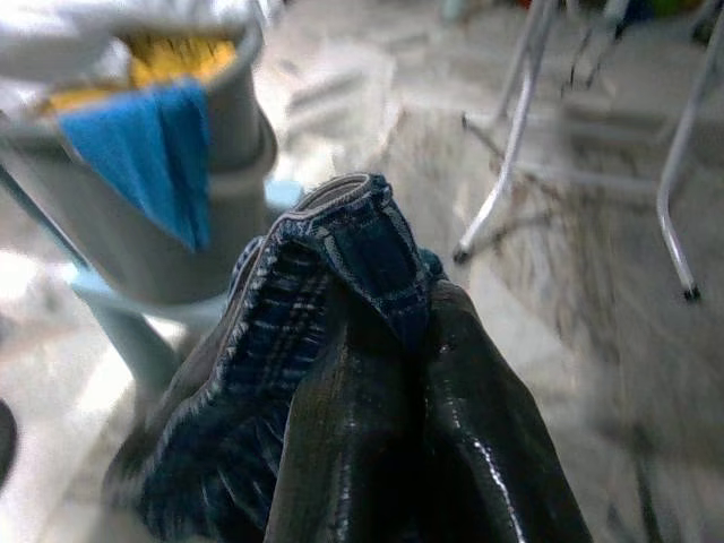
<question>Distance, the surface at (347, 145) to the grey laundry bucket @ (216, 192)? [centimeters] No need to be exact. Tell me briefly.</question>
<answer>Best guess: 95 cm.</answer>
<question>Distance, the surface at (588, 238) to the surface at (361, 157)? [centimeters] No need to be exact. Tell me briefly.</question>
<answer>Best guess: 63 cm.</answer>
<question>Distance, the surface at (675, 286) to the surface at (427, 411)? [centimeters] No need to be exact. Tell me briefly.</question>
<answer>Best guess: 114 cm.</answer>
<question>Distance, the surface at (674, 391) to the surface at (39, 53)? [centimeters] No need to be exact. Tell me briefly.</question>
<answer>Best guess: 103 cm.</answer>
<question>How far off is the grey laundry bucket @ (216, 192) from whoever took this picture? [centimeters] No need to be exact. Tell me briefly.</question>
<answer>About 44 cm.</answer>
